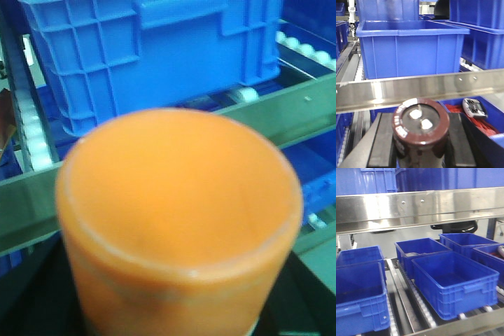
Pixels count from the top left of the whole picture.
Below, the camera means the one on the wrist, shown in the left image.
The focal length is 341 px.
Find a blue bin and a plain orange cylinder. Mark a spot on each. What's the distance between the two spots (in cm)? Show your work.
Blue bin: pixel (149, 57), depth ≈ 40.9 cm
Plain orange cylinder: pixel (180, 218), depth ≈ 6.9 cm
Difference across the image ≈ 12.8 cm
Depth difference = 40.9 − 6.9 = 34.0 cm
Total distance = √(difference across the image² + depth difference²) = √(12.8² + 34.0²) = 36.3 cm
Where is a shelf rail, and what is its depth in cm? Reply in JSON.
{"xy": [2, 203], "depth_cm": 35.7}
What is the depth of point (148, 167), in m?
0.078
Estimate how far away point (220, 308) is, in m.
0.067
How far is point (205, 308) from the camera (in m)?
0.066
